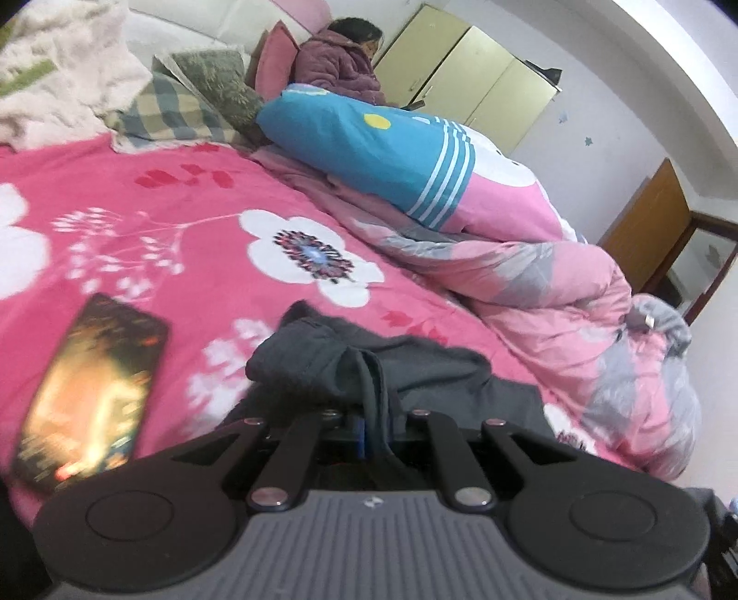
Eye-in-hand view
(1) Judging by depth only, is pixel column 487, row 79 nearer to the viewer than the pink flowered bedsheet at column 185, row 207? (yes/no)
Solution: No
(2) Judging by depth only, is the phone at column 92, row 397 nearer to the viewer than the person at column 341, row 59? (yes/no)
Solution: Yes
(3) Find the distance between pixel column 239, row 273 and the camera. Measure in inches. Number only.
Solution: 14.3
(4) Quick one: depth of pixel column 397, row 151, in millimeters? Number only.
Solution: 606
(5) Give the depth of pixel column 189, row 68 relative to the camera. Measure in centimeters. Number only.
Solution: 54.6
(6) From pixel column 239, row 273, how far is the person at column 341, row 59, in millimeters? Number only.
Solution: 1017
